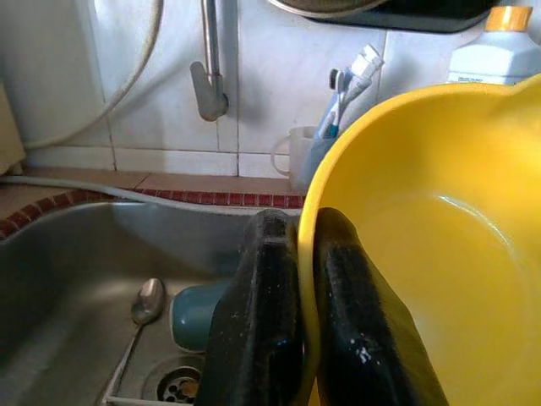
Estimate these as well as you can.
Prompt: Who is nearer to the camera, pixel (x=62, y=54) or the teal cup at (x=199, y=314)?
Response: the teal cup at (x=199, y=314)

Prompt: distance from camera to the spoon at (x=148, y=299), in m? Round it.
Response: 0.47 m

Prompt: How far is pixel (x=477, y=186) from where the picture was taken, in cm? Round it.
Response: 14 cm

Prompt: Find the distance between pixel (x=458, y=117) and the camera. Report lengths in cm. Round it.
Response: 11 cm

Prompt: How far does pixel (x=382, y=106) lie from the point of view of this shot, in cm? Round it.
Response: 9 cm

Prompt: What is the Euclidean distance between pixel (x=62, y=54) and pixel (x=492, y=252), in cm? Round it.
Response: 53 cm

